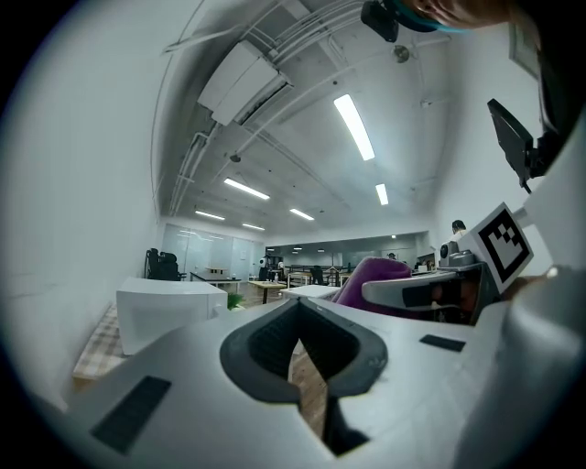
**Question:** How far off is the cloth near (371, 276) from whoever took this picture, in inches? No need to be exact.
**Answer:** 6

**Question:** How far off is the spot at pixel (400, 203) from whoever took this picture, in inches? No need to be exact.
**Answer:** 153

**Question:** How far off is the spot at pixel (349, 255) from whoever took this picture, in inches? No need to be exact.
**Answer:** 208

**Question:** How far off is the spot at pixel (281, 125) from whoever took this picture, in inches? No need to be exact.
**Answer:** 81

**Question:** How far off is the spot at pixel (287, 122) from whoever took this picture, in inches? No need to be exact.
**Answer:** 79

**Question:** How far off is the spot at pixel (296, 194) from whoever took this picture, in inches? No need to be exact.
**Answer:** 188

